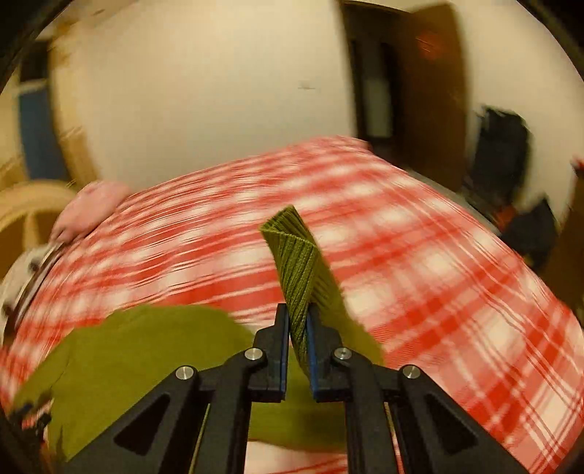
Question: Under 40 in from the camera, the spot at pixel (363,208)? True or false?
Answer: true

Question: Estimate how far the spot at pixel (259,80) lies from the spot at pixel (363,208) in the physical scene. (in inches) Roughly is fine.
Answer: 66 in

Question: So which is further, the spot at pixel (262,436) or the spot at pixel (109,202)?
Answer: the spot at pixel (109,202)

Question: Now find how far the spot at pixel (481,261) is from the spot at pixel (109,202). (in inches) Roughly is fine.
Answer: 61 in

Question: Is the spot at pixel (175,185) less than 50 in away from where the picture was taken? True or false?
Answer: true

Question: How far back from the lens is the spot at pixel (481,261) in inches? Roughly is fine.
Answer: 12 in

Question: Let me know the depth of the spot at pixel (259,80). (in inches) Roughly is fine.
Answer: 57 in

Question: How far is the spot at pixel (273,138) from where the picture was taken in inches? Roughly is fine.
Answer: 69 in

